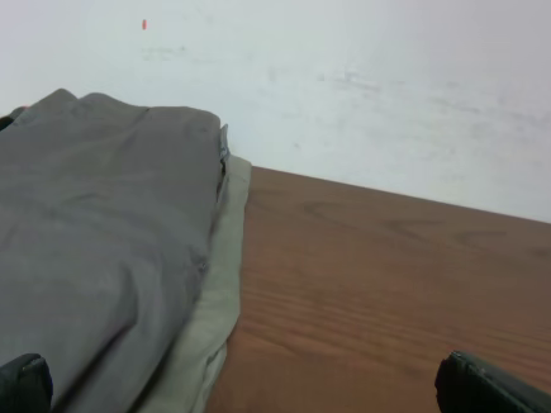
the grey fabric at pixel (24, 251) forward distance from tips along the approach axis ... 0.15 metres
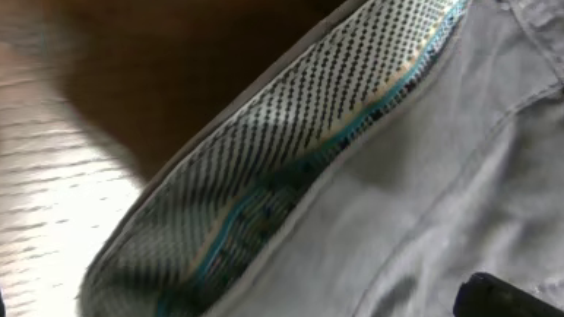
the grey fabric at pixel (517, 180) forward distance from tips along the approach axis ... 0.06 metres
